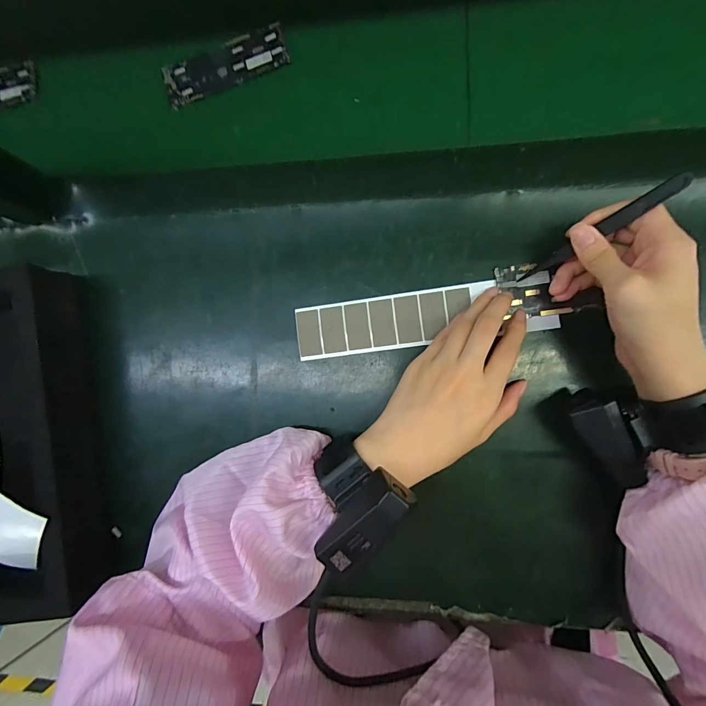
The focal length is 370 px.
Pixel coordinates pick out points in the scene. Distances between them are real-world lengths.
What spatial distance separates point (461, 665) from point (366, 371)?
21.2cm

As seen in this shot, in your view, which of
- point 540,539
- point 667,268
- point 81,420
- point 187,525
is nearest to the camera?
point 667,268

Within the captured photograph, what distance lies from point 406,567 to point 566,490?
146mm

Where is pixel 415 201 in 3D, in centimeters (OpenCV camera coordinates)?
(5.3, -12.9, 31.6)

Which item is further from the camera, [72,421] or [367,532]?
[72,421]

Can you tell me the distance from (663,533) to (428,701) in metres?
0.172

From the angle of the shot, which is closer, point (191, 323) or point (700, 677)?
point (700, 677)

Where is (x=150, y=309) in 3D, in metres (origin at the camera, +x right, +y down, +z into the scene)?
(-0.192, -0.041, 0.352)

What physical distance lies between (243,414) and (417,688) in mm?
229

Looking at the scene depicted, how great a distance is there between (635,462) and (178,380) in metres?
0.373

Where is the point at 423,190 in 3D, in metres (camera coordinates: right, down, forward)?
(0.060, -0.138, 0.316)

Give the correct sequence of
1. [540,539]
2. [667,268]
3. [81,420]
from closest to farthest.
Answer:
1. [667,268]
2. [540,539]
3. [81,420]

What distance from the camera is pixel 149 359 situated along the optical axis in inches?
13.77

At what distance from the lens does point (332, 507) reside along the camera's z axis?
0.880ft

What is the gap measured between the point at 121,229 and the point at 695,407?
0.471 meters

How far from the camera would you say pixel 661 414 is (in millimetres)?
239

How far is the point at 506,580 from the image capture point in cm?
30.1

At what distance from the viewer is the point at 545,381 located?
303 mm

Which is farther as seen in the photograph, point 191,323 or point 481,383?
point 191,323

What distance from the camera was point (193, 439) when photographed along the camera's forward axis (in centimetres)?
33.9

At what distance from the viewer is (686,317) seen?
0.752 feet

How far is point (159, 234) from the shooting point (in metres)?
0.349

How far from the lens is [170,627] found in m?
0.256
